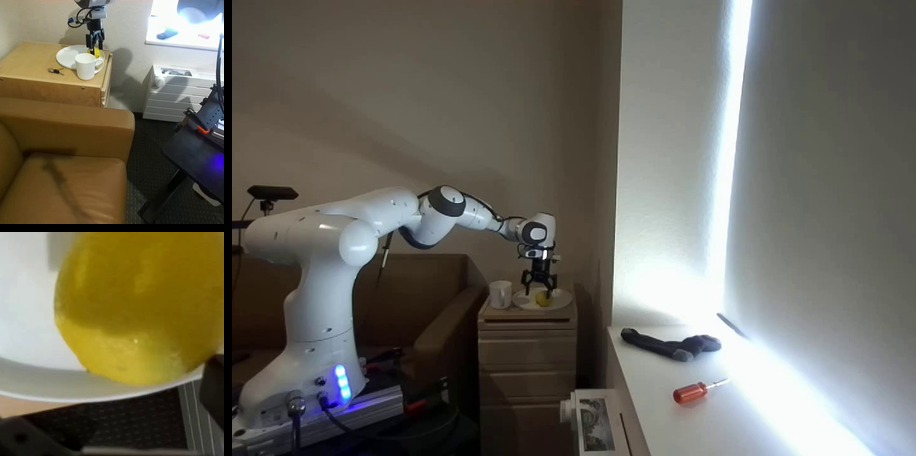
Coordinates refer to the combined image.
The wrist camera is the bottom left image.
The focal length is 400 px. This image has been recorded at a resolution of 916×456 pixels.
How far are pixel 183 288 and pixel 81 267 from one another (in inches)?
1.49

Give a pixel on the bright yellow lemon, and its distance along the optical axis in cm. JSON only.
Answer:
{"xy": [150, 288], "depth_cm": 14.7}

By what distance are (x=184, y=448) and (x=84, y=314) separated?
1195 millimetres

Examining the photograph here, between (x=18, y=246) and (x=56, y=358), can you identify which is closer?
(x=18, y=246)

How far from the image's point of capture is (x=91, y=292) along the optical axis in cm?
15.1

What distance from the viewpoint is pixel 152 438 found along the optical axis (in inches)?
49.44

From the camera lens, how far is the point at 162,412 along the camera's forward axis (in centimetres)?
120.9

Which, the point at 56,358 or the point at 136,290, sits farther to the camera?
the point at 56,358

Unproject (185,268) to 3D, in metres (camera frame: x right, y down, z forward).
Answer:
(0.025, -0.027, 0.148)

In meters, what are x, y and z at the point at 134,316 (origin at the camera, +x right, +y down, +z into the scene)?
(0.008, -0.010, 0.148)

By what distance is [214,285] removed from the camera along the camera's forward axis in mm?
152

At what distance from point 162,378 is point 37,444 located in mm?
80

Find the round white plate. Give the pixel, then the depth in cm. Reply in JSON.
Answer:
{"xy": [5, 256], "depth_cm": 17.9}

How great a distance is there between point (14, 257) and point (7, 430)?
0.109 m

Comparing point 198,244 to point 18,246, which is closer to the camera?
point 198,244

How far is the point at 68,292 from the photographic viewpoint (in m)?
0.155

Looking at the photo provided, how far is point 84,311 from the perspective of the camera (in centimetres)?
15.2

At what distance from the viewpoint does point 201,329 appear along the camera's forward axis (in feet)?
0.504

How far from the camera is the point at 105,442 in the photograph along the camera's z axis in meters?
1.236
